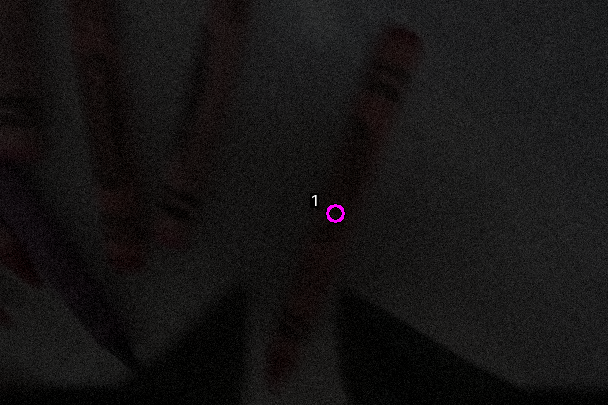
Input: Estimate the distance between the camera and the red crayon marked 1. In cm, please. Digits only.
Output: 9.6
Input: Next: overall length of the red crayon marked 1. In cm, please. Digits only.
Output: 9.1
